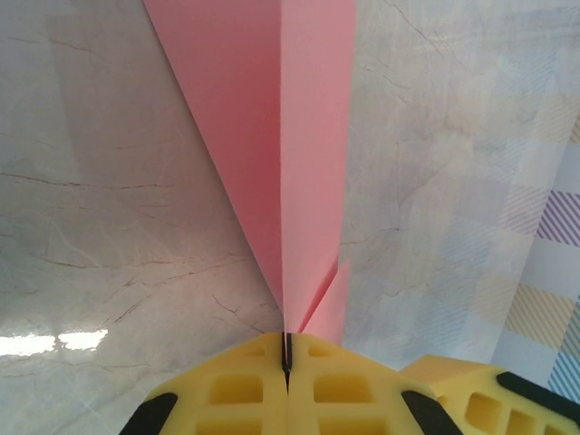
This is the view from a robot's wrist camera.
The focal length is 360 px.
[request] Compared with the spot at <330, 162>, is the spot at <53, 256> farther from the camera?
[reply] No.
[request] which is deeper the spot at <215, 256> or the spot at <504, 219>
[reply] spot at <504, 219>
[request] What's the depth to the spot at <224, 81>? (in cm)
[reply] 11.7
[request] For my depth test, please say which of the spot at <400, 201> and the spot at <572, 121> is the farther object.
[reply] spot at <572, 121>
